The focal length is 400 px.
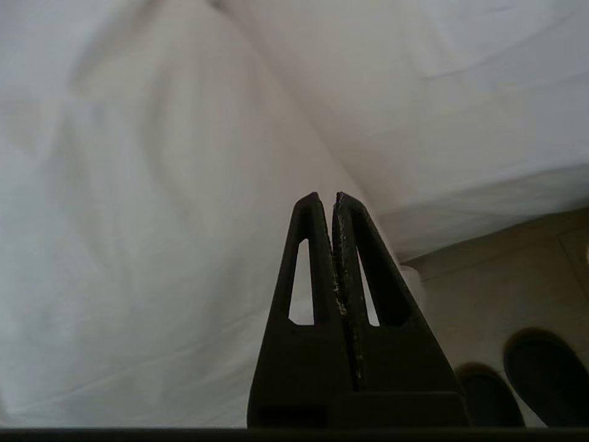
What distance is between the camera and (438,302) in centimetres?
79.7

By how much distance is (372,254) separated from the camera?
0.105 metres

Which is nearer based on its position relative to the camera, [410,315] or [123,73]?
[410,315]

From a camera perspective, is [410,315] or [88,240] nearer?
[410,315]

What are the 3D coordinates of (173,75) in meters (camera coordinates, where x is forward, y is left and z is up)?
(0.213, 0.065, 0.078)

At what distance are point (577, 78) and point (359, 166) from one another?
14.7 centimetres

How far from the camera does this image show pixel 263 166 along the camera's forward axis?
0.225 m

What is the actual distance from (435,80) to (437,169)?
60 mm

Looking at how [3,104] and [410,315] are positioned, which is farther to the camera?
[3,104]

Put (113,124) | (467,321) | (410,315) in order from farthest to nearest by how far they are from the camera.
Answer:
(467,321) → (113,124) → (410,315)

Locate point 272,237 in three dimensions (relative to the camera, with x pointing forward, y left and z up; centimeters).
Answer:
(22.6, 1.2, -1.0)

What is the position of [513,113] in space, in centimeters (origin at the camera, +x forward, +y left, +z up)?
(25.4, -14.3, 7.0)

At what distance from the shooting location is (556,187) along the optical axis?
0.289 metres

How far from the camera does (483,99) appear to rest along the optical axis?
0.258 metres

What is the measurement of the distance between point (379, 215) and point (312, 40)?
13.1cm

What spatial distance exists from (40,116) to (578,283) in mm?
843

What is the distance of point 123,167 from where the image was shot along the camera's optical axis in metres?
0.199

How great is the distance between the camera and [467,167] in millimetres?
268

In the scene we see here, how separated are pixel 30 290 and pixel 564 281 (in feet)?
2.688

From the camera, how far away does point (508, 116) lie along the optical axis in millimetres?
255

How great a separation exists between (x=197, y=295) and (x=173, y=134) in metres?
0.087

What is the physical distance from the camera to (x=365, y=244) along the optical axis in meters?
0.109

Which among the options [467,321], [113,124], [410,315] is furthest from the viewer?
[467,321]
